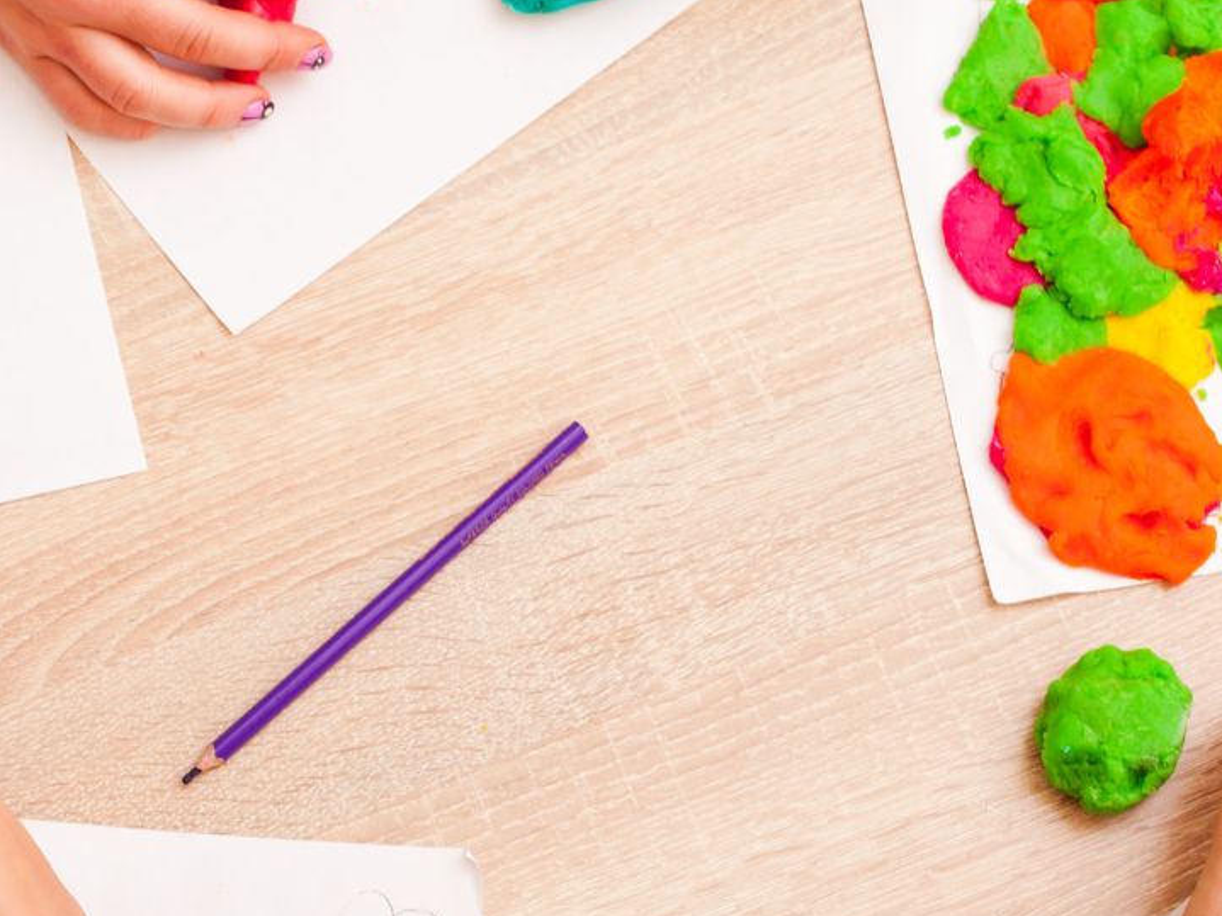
longest extent of the purple pencil at x=386, y=602: 17.1cm
the purple pencil at x=386, y=602 - width: 0.7cm
the purple pencil at x=386, y=602 depth (from camera): 76.6cm
